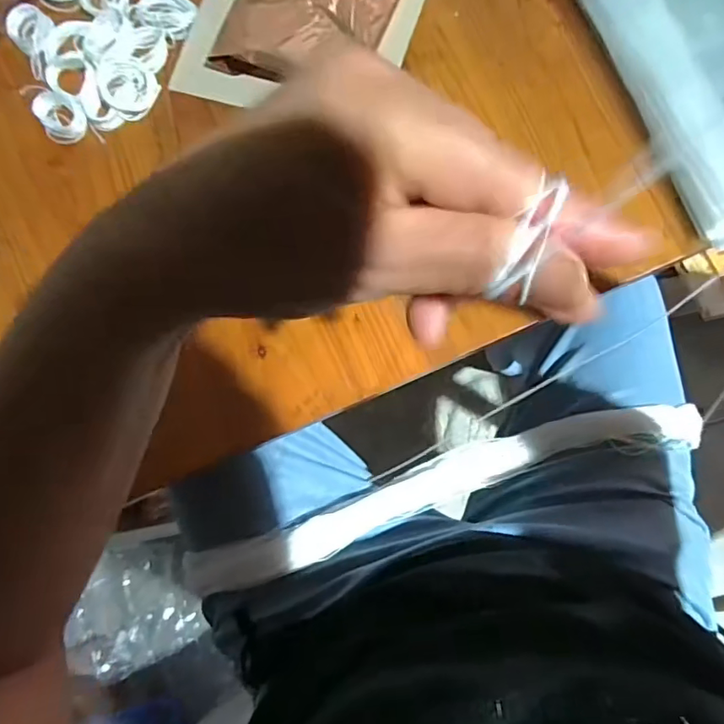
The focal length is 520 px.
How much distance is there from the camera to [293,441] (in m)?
0.450

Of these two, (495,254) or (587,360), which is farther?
(587,360)

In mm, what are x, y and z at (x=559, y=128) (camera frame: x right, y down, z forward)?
(132, -157, 348)

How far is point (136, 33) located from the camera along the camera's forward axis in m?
0.378

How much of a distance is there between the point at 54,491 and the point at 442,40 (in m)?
0.368

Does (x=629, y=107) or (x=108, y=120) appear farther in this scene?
(x=108, y=120)

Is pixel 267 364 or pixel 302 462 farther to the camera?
pixel 302 462

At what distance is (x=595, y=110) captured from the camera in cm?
34.2

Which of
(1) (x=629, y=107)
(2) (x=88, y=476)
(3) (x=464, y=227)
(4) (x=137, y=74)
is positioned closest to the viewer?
(3) (x=464, y=227)

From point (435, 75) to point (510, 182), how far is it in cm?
28.8

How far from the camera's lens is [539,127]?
35.2 centimetres

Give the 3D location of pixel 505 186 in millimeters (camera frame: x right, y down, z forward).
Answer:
(34, -42, 125)

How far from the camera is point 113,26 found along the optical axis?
380 millimetres

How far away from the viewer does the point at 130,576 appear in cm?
109.7

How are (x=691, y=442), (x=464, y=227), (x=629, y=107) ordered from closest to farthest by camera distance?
(x=464, y=227)
(x=629, y=107)
(x=691, y=442)

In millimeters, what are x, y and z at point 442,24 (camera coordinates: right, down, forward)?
(57, -239, 367)

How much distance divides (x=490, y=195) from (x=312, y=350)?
232 millimetres

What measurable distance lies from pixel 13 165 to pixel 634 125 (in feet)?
1.432

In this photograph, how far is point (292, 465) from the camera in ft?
1.441

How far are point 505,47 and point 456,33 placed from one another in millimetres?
36

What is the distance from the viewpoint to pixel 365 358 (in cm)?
34.1

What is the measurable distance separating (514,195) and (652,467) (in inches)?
16.77

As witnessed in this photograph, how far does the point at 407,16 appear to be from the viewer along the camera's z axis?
0.368 metres
